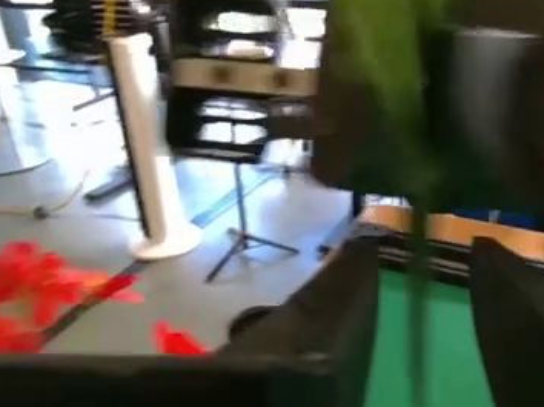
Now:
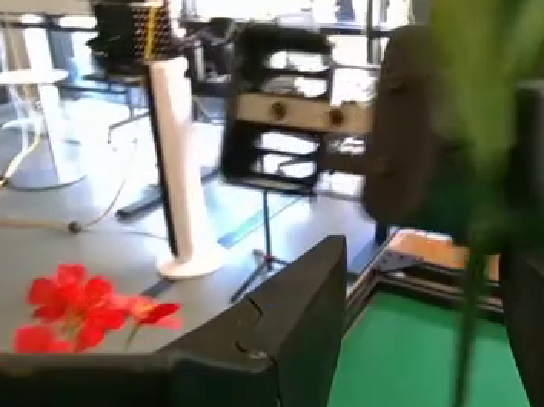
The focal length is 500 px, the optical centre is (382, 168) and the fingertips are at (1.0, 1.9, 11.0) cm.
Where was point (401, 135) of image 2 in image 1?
[344, 95]
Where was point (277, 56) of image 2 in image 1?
[219, 18]
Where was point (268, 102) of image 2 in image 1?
[207, 65]
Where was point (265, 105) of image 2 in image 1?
[205, 69]
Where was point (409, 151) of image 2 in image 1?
[353, 111]
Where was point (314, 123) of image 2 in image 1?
[256, 86]
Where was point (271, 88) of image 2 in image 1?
[212, 52]
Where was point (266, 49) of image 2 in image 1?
[206, 11]
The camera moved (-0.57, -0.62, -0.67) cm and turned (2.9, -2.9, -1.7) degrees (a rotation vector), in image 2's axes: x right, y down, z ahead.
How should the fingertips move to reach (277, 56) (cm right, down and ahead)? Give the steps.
Same point in image 1: (219, 18)
Lens distortion: small
Without the rotation = (219, 18) rotated by (-2.9, 2.9, 1.7) degrees = (253, 43)
Disparity in x = 253 - 277 = -24 px
Pixels from centre = 253 - 382 = -129 px
Depth = (focal length * move right - pixels from centre * move ahead) / disparity = (500 * (-0.57) - (-129) * (-0.67)) / (-24) = (-285 - 86.43) / (-24) = -371.43 / (-24) = 15.5 cm
Right of the camera = (x - centre x) * depth / focal length = (277 - 382) * 15.5 / 500 = -3.3 cm
Down from the camera = (y - centre y) * depth / focal length = (56 - 168) * 15.5 / 500 = -3.5 cm
From the fingertips = (right, down, depth) - fingertips = (-3.3, -3.5, 15.5) - (1.0, 1.9, 11.0) = (-4.3, -5.4, 4.5) cm
Between the fingers? no
